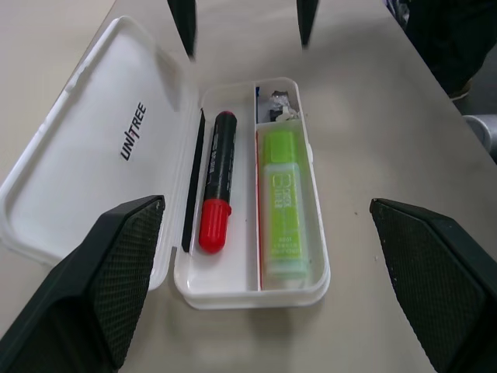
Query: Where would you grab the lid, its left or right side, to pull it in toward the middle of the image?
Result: right
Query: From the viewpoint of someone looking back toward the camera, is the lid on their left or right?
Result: right
